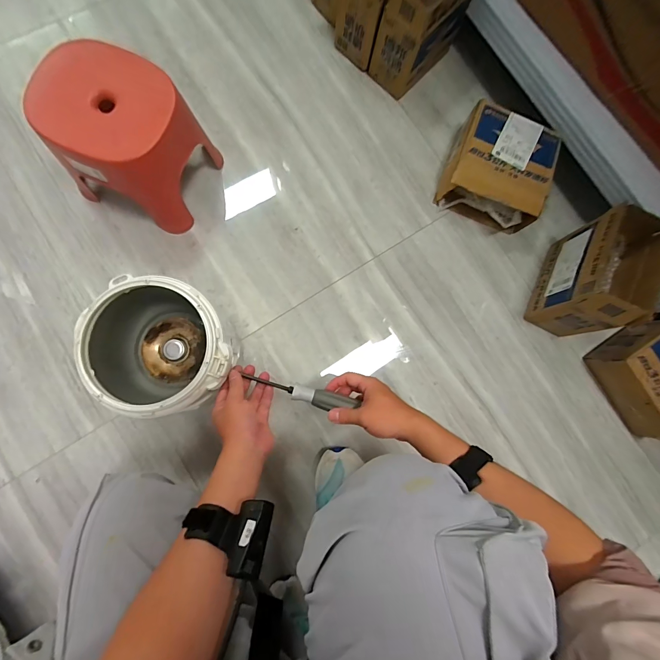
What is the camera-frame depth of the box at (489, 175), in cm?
74.6
